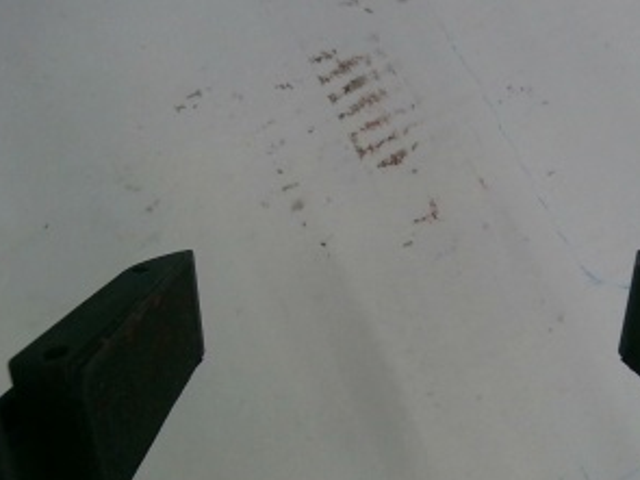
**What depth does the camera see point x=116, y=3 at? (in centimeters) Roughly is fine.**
It's roughly 25 centimeters from the lens.

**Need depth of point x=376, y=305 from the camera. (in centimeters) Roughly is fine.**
Around 23 centimeters.

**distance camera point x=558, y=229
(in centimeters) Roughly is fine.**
The camera is 24 centimeters from point x=558, y=229.

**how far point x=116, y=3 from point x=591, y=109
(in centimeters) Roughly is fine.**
Approximately 26 centimeters.

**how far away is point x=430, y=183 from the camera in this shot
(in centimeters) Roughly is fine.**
Roughly 24 centimeters.

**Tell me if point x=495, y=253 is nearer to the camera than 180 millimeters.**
no

